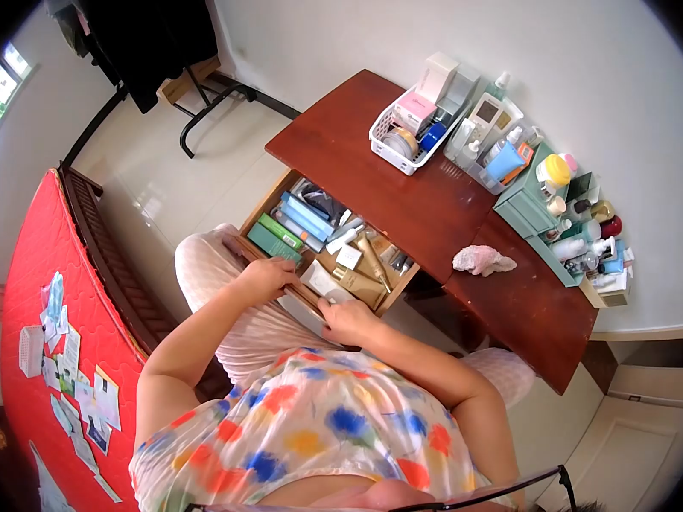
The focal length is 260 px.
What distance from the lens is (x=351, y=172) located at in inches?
19.54

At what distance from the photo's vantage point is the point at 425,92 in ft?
1.44

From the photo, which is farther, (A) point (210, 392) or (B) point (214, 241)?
(A) point (210, 392)

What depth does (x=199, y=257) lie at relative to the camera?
48.0 cm

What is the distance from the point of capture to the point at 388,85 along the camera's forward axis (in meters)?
0.58

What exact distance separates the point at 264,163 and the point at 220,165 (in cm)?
22.1

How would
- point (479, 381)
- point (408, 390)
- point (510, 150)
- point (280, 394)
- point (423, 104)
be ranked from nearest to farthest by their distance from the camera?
point (280, 394) < point (408, 390) < point (479, 381) < point (510, 150) < point (423, 104)

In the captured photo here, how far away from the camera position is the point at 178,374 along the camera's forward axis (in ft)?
1.10

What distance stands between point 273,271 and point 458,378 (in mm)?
374

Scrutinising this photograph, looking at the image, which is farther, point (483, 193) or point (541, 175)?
point (483, 193)

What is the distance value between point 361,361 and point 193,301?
36.0 centimetres

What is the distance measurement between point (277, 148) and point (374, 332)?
42.2 cm

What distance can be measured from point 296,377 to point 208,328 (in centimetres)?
17.4

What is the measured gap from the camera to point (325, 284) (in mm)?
572

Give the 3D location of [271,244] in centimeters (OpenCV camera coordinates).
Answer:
(-15.5, -2.6, 57.0)

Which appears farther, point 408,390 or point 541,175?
point 541,175

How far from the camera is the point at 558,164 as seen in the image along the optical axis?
0.34m

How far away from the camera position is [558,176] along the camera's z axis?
1.133ft

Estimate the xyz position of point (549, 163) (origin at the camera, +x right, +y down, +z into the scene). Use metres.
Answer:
(0.389, -0.177, 0.353)

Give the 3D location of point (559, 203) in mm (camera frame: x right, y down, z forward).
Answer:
(414, -105, 364)

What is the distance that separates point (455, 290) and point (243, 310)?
392 millimetres

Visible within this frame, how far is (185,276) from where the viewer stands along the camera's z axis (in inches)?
18.57

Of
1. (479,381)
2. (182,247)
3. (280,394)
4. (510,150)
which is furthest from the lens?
(182,247)
